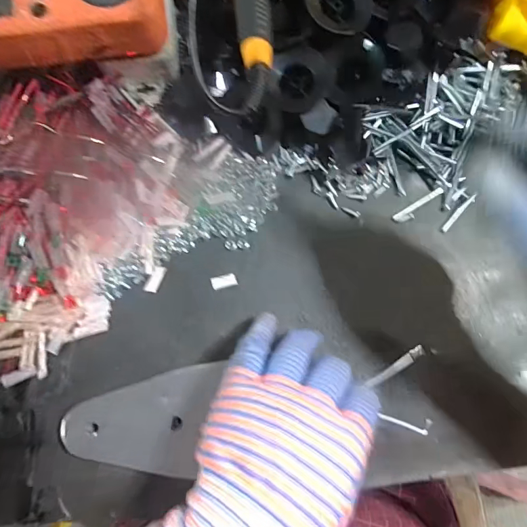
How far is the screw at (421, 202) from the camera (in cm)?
30.7
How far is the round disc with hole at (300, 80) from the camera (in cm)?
28.6
